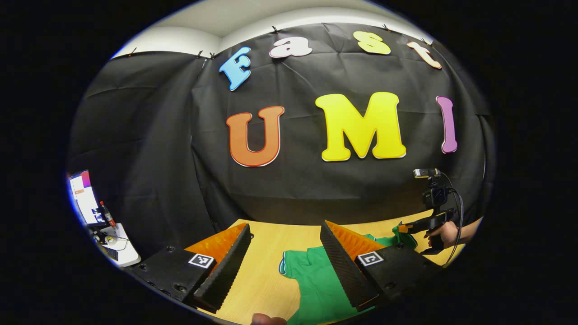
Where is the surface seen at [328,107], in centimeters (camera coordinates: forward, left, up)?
(50.1, -15.6, 24.9)

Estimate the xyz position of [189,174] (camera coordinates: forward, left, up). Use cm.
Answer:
(68.9, 55.9, -6.1)

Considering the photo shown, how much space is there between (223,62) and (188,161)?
76.4 centimetres

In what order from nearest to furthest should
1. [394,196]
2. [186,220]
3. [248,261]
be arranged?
[248,261], [394,196], [186,220]

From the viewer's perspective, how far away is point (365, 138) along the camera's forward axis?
47.1cm

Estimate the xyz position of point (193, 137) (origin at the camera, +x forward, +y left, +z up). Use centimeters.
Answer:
(69.5, 54.1, 17.9)

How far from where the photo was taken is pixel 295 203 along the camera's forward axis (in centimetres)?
59.4

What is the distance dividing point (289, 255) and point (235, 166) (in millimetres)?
504

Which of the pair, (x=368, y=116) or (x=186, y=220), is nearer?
(x=368, y=116)

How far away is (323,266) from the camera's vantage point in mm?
329

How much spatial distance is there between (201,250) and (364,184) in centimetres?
56.0

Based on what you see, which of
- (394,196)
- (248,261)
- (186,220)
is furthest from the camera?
(186,220)

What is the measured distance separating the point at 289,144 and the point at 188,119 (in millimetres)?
650

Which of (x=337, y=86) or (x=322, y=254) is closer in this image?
(x=322, y=254)

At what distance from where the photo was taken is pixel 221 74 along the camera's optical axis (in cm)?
66.4

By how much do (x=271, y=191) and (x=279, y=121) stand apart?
0.345m

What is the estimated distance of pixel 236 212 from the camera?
71.5 centimetres

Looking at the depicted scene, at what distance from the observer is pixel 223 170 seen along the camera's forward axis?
2.249ft

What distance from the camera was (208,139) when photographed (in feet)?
2.236

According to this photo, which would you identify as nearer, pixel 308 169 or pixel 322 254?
pixel 322 254

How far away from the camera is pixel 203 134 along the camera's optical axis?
681 millimetres

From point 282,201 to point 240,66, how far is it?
0.868 m

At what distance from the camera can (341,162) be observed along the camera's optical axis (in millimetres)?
514
